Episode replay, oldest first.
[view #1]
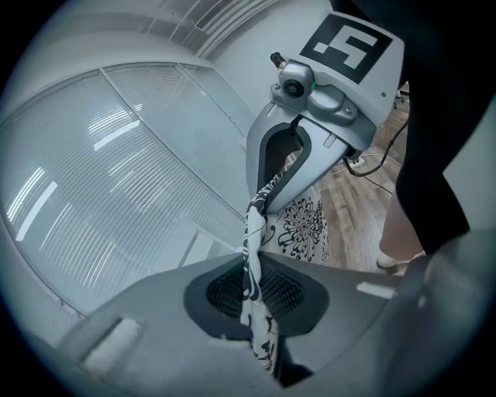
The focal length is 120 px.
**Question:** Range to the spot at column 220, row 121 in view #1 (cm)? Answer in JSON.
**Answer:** {"answer_cm": 126.1}

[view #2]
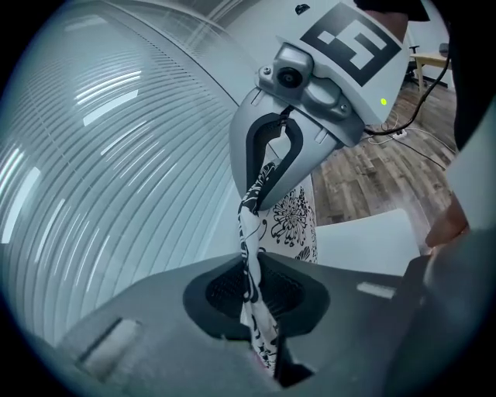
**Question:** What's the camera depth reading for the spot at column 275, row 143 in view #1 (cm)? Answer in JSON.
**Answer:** {"answer_cm": 11.5}

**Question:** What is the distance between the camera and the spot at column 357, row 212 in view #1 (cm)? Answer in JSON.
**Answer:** {"answer_cm": 74.1}

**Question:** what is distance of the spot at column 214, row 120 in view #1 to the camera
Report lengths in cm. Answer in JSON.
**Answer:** {"answer_cm": 120.1}

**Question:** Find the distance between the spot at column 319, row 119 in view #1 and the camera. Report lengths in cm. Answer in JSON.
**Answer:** {"answer_cm": 7.4}

